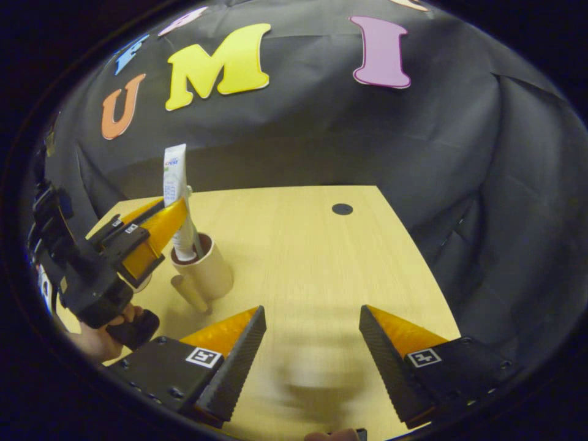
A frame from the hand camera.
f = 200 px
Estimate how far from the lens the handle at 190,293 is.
23.5 cm
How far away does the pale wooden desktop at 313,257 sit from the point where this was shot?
36.1 cm
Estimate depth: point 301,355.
20.2 cm
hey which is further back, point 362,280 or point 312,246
point 312,246
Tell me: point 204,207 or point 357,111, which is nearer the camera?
point 357,111
